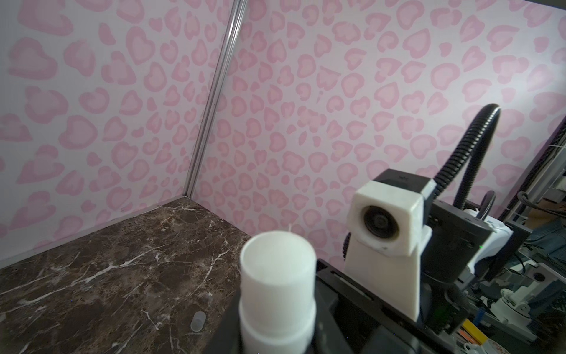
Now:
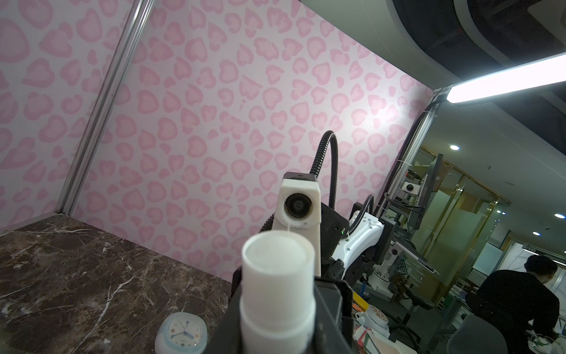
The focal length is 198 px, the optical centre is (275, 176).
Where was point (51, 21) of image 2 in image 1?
[176, 56]
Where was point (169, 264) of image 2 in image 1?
hidden
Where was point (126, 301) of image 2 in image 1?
[223, 268]
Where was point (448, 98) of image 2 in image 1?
out of view
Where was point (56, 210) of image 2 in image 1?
[183, 193]
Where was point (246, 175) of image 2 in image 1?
[323, 168]
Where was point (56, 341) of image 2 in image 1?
[181, 285]
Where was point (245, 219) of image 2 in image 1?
[322, 211]
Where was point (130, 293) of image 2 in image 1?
[226, 262]
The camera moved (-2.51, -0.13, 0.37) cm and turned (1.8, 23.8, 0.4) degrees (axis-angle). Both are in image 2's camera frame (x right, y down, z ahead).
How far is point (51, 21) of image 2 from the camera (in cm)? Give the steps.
In image 1: (176, 56)
Lens distortion: small, but non-square pixels can throw off triangulation
Depth ≈ 41.9 cm
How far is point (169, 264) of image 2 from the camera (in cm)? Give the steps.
In image 1: hidden, so can't triangulate
Depth ≈ 63.6 cm
